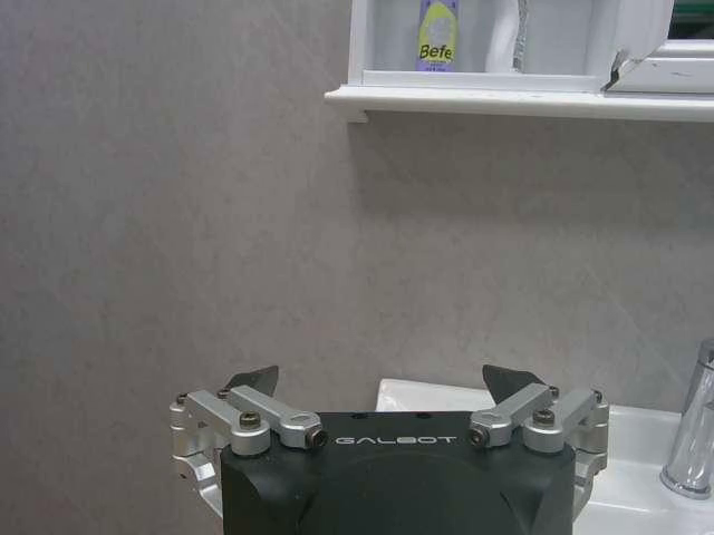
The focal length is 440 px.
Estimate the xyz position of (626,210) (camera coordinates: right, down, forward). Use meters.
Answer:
(0.341, -0.082, 0.557)

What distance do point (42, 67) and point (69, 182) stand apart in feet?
0.55

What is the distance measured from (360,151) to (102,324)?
0.50m

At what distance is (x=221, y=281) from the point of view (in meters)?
0.67

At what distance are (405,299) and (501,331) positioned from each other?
14.0cm

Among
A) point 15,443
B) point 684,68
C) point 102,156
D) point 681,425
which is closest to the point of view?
point 684,68

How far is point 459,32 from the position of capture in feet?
1.67

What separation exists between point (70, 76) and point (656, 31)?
2.457ft

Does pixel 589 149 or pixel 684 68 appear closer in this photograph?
pixel 684 68

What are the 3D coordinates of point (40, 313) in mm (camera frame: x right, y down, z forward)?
(-527, 66, 720)

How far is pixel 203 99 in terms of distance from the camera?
24.42 inches

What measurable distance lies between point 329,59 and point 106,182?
382 mm

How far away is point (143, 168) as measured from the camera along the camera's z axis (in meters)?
0.65

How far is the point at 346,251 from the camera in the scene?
2.060 ft

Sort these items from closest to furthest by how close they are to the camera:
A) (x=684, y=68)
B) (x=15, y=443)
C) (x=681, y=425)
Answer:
(x=684, y=68) < (x=681, y=425) < (x=15, y=443)

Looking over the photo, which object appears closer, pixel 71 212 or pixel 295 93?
pixel 295 93

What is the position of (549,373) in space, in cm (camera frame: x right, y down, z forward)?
(26.5, 13.9, 61.0)

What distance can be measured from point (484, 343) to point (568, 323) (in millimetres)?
114

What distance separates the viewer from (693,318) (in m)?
0.57

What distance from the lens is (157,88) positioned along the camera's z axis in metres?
0.63

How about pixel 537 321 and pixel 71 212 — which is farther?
pixel 71 212

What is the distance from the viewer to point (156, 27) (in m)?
0.61

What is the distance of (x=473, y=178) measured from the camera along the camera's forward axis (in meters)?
0.58
